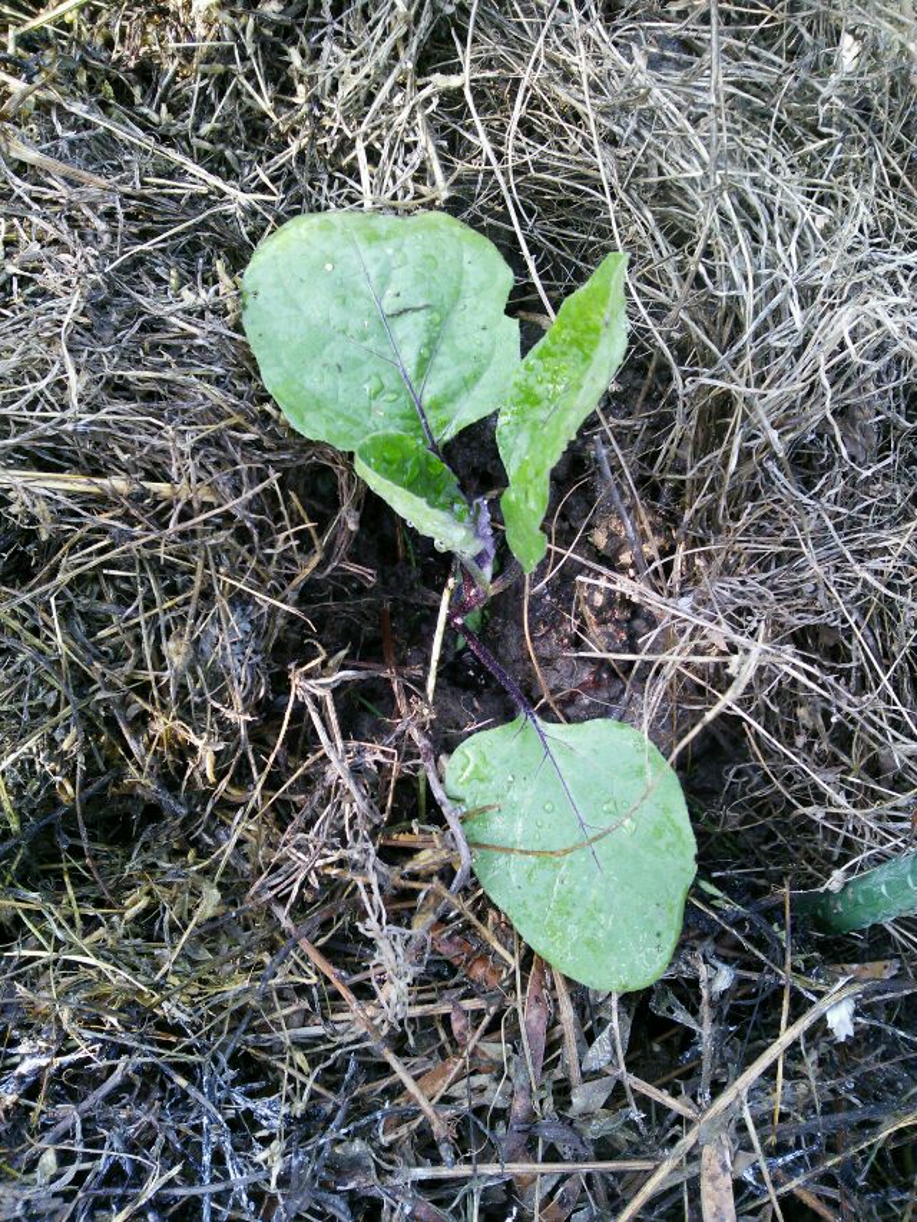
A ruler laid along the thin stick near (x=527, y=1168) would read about 58 millimeters.
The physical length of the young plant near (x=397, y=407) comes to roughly 196 millimeters.
